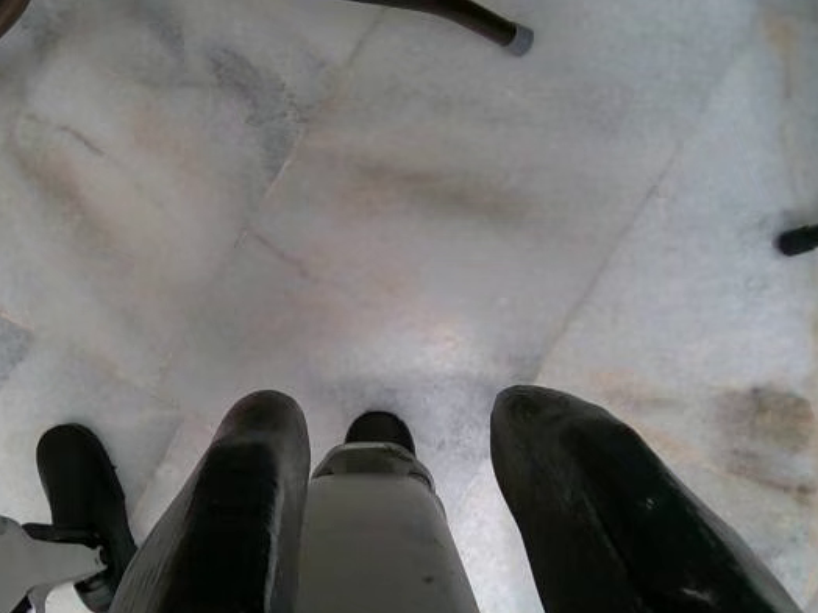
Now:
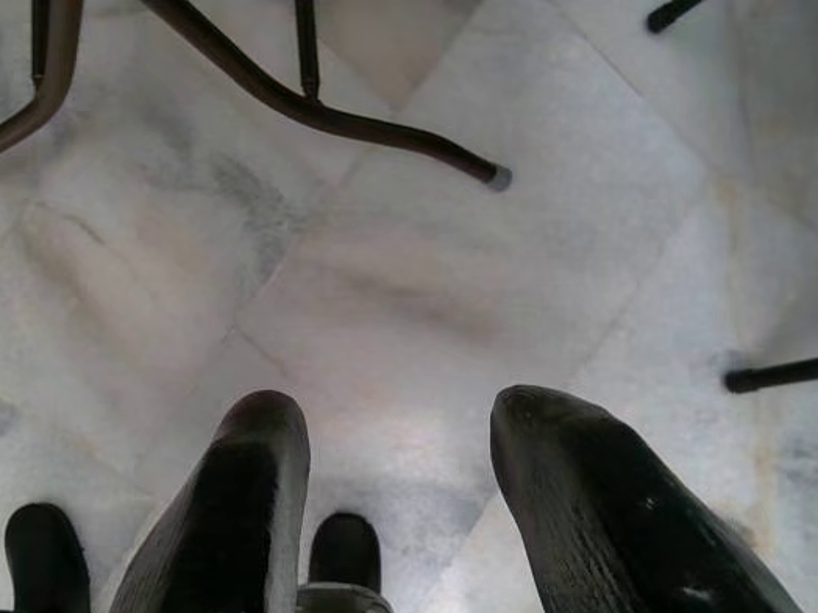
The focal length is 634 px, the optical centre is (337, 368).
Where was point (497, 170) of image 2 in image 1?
[517, 31]
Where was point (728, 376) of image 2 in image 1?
[781, 238]
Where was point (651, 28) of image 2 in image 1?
out of view
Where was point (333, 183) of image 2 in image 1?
[337, 64]
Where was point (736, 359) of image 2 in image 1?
[789, 219]
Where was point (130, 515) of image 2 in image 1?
[157, 430]
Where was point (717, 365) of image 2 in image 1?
[768, 227]
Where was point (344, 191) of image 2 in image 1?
[350, 71]
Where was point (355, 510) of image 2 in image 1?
[386, 408]
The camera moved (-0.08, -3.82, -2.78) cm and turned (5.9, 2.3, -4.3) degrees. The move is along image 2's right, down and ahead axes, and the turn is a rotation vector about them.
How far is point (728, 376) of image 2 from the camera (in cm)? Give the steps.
In image 1: (781, 238)
Lens distortion: small
With the camera's turn undone = (781, 238) rotated by (-5.9, -2.3, 4.3) degrees = (744, 339)
Parallax in y = 339 - 376 = -37 px
Pixels from centre = 339 - 368 = -29 px
Depth = (focal length × move down - pixels from centre × move ahead) / parallax = (634 × (-3.82) - (-29) × (-2.78)) / (-37) = (-2421.88 - 80.62) / (-37) = -2502.5 / (-37) = 67.6 cm
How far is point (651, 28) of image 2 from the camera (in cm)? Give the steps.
In image 1: out of view, so can't triangulate
Estimated depth ≈ 73.5 cm
